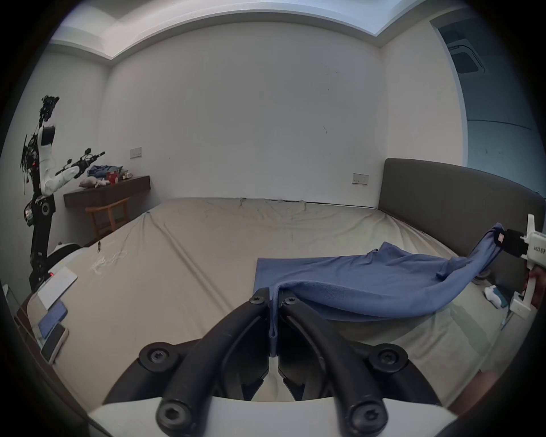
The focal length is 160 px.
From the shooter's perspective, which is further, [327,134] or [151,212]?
[327,134]

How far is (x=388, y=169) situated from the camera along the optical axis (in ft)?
3.874

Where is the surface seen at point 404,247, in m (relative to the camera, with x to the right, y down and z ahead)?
(0.663, 0.142, 0.635)

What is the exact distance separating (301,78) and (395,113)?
91.3 centimetres

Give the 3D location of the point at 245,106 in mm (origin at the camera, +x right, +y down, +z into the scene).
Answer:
(-226, -910, 1089)

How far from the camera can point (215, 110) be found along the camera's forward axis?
1.087 m

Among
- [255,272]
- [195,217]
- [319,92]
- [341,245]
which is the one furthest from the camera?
[319,92]

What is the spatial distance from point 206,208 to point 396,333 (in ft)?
3.822

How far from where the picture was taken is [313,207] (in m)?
1.214

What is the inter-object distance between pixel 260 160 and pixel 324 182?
0.576m

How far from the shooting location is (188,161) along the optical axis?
1.221 meters

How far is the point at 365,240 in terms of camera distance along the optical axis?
713 mm

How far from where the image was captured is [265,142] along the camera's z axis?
47.27 inches

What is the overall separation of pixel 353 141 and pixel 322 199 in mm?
597

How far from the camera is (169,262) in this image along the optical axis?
0.473 metres

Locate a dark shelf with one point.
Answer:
(106, 191)

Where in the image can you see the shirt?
[355, 291]

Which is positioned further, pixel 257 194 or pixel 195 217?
pixel 257 194

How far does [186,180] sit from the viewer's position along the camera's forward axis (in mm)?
1277

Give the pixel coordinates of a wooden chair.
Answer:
(108, 216)
